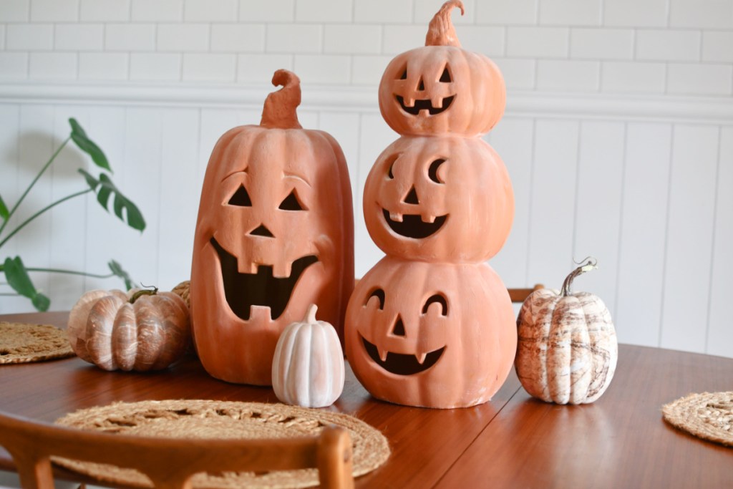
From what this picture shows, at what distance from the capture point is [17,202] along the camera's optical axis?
2777mm

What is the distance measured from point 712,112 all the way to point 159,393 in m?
1.93

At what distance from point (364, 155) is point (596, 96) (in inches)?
29.4

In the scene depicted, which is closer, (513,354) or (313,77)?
(513,354)

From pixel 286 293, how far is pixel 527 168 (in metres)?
1.49

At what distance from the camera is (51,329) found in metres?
1.53

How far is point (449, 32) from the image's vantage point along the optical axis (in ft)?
3.81

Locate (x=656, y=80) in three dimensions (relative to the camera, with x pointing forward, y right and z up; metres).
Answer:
(2.42, 0.88, 0.50)

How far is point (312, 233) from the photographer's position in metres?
1.18

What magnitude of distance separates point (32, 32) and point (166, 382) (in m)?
2.06

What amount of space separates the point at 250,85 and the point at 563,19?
1018mm

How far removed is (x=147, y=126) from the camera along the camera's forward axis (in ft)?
8.96

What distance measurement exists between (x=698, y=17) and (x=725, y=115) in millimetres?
307

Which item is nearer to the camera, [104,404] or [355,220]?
[104,404]

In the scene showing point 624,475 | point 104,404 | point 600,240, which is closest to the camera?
point 624,475

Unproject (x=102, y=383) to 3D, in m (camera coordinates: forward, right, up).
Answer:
(1.15, -0.38, -0.20)

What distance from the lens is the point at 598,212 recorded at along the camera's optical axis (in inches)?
97.6

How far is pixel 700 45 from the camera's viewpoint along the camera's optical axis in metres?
2.39

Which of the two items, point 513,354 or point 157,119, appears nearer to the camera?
point 513,354

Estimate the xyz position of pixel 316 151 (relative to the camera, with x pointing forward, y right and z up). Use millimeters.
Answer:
(1203, -75, 140)

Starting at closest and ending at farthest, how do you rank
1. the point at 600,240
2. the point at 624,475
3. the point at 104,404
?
1. the point at 624,475
2. the point at 104,404
3. the point at 600,240

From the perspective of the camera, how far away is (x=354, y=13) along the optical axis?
2.57m

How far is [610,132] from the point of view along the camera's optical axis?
8.05 ft
